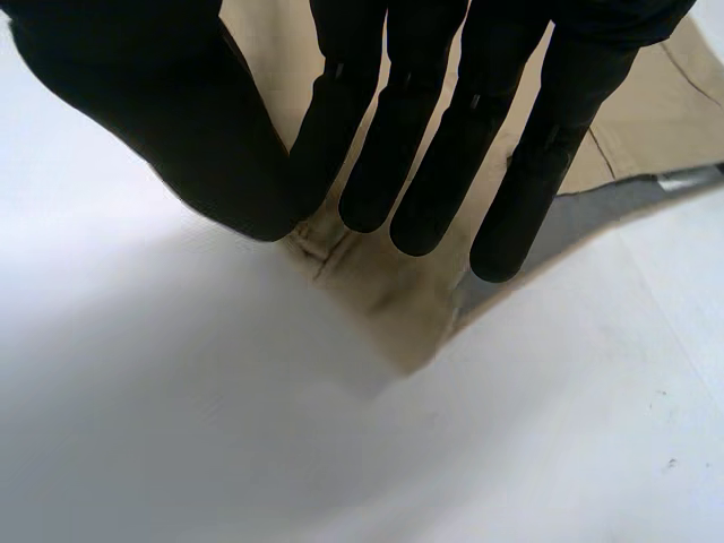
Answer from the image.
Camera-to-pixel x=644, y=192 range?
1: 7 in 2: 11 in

2

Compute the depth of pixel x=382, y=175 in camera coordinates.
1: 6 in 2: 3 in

1

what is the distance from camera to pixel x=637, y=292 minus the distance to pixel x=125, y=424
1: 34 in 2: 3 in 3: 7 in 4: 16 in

2

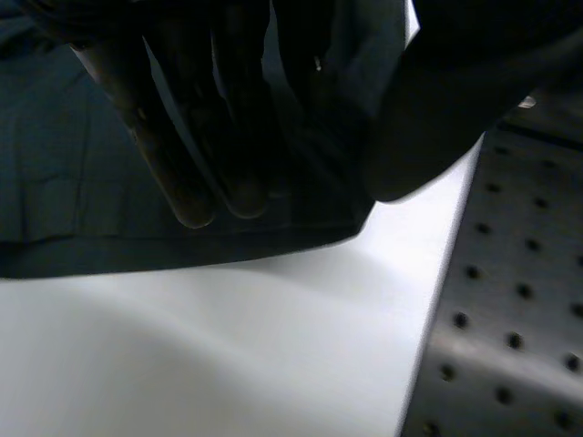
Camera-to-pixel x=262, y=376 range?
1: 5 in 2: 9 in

2

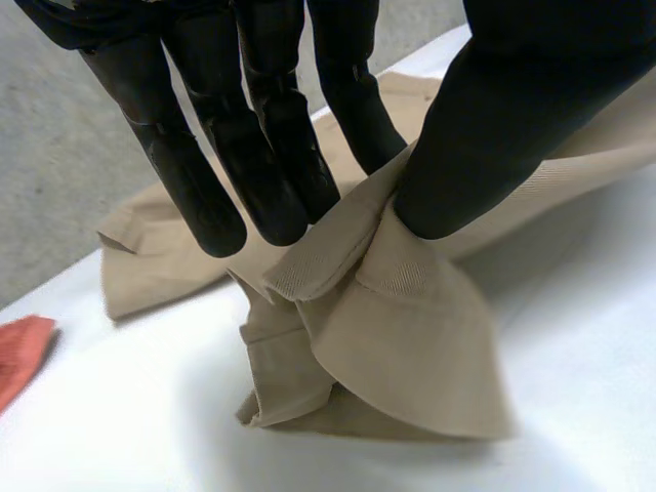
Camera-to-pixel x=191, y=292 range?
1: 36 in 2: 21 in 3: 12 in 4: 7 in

3

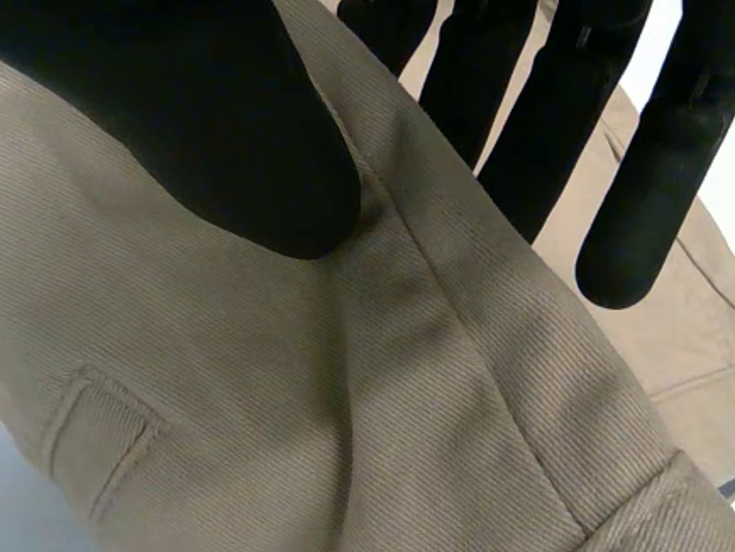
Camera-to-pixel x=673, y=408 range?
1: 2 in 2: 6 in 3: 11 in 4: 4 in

3

